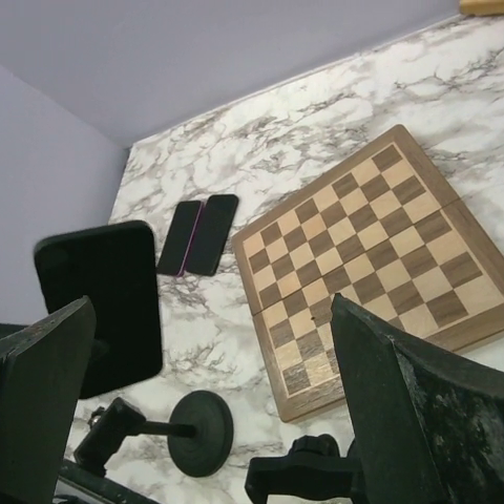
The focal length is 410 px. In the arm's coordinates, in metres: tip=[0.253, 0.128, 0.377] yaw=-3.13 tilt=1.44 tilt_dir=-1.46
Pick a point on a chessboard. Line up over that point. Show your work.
Chessboard: at (380, 233)
Going straight down, the gripper lands at: (454, 424)
Error right in the image ≈ -0.020 m
Error up in the image ≈ 0.211 m
Image right, in the arm's axes = (cos(yaw), sin(yaw)) = (cos(-3.13), sin(-3.13)) = (-1.000, -0.012)
Image up, in the arm's axes = (-sin(yaw), cos(yaw)) = (0.012, -1.000)
Move = error right × image right + error up × image up = -0.020 × (-1.000, -0.012) + 0.211 × (0.012, -1.000) = (0.023, -0.211) m
Goal = tip + move = (0.253, 0.128) + (0.023, -0.211) = (0.276, -0.083) m
Length of the move = √(0.023² + (-0.211)²) = 0.212 m
Lined up before the move (within 0.02 m)? 0.212 ≥ 0.02, so no
